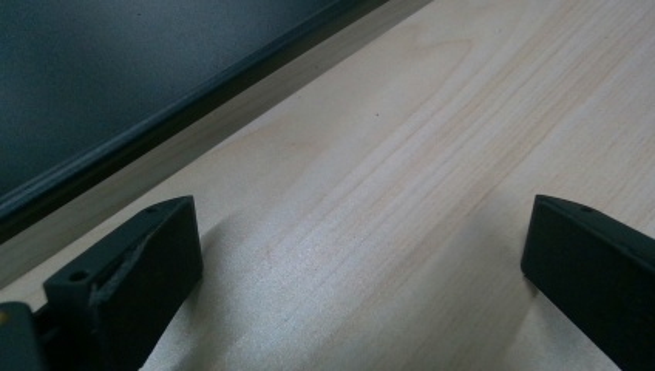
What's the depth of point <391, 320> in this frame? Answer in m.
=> 0.106 metres, roughly.
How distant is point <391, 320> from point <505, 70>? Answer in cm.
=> Somewhere around 12.2 centimetres.
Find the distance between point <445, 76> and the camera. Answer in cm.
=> That's 15.2 centimetres.
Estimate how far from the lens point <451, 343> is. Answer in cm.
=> It's roughly 10.2 centimetres from the lens.
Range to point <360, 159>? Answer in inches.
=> 5.2 inches, roughly.
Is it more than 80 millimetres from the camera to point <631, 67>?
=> Yes.
